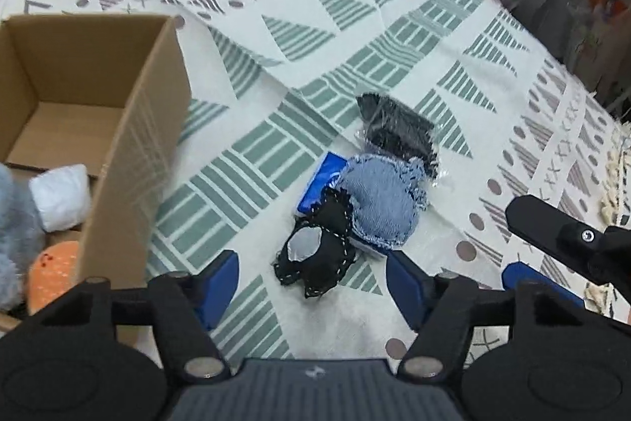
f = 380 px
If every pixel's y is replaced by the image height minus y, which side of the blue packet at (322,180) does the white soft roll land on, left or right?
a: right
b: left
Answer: b
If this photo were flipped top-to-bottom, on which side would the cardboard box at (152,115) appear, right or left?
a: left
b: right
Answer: a
